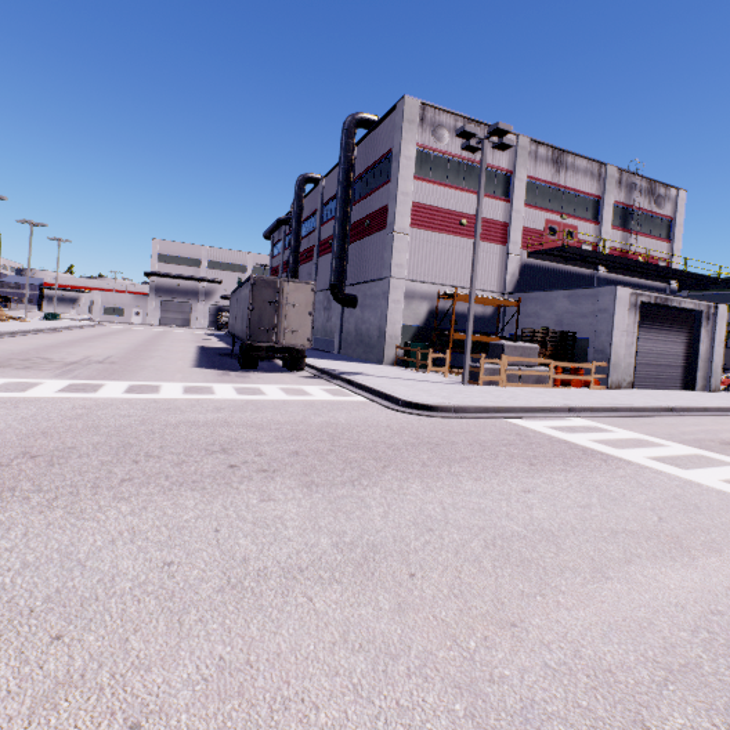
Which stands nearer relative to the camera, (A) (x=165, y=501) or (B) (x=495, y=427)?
(A) (x=165, y=501)

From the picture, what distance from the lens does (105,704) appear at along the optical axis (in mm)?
2563

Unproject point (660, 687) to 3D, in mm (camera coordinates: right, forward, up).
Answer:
(1874, 2815, -2032)

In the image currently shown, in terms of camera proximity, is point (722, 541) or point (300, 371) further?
point (300, 371)

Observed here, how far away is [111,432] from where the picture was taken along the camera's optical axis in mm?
8013

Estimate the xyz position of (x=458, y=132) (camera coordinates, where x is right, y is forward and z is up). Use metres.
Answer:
(3.61, 16.32, 9.00)

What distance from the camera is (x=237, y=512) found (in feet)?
16.6

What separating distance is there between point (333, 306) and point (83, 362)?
1902cm

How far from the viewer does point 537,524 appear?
5.18 m

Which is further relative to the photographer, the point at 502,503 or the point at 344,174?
the point at 344,174

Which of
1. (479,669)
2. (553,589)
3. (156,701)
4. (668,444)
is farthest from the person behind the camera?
(668,444)

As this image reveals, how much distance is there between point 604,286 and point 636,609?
2002cm

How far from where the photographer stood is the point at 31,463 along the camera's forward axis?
619 centimetres

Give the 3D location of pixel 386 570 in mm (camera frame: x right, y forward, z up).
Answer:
(203, 4030, -1802)

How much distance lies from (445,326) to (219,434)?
64.5ft

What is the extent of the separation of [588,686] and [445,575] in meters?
1.37

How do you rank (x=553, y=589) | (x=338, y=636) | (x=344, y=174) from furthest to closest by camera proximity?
(x=344, y=174)
(x=553, y=589)
(x=338, y=636)

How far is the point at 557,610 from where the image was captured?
356 centimetres

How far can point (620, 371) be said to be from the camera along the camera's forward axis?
803 inches

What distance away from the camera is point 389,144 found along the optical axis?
25.6 meters

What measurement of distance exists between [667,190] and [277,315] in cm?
3252

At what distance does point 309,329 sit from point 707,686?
1722 centimetres

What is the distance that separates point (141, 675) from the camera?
2.77 meters
